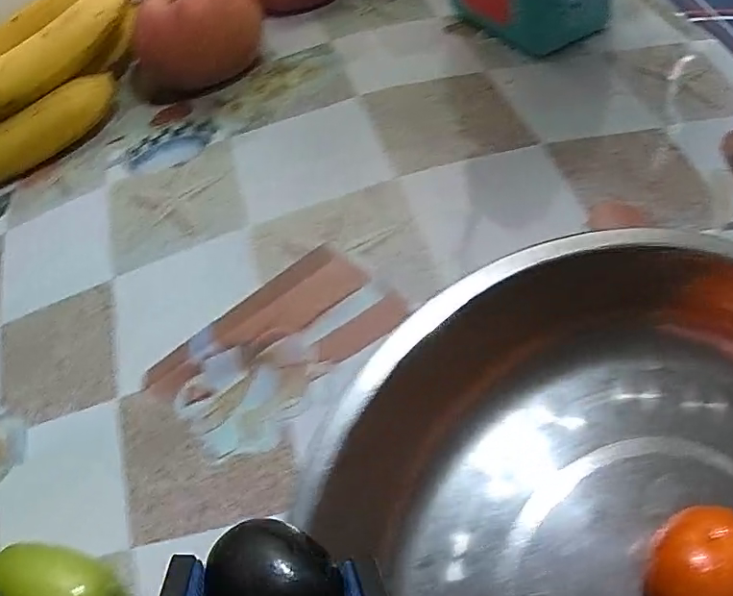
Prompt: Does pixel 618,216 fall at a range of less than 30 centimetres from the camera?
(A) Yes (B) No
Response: A

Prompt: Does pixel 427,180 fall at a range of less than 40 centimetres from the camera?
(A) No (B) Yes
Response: B

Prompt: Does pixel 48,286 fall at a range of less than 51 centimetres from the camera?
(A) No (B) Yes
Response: B

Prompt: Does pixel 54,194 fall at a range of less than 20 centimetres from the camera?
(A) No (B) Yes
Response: A

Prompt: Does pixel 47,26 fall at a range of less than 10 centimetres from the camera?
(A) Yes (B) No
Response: B

